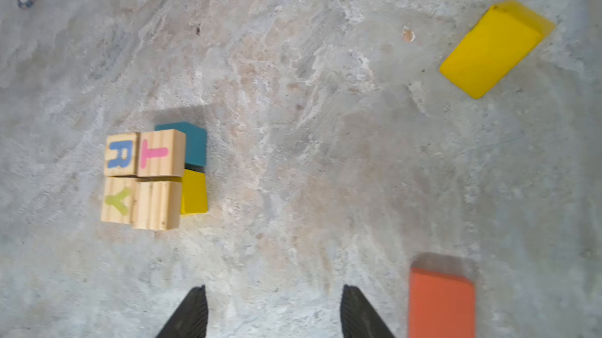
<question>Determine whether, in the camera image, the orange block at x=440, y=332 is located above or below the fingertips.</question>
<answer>below</answer>
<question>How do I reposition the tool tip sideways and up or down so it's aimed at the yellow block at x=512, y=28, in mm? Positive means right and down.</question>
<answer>129, -74</answer>
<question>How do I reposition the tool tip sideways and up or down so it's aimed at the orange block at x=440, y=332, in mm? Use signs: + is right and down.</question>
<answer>90, 60</answer>
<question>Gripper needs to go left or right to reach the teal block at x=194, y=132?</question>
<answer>left</answer>
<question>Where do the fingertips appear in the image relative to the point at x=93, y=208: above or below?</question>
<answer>below</answer>
